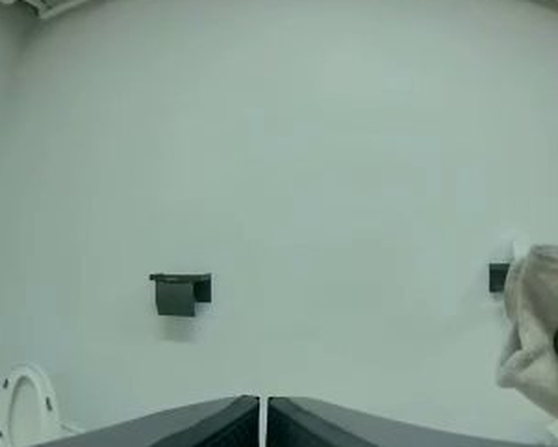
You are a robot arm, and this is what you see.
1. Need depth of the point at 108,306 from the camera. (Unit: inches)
Somewhere near 39.0 in.
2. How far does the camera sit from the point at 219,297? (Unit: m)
Depth: 0.966 m.
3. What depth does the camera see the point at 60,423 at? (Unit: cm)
About 58.0 cm from the camera.
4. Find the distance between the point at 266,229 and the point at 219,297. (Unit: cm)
I'd say 29.9 cm.
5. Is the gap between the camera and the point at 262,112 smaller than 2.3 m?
Yes
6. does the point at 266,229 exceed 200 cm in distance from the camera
No
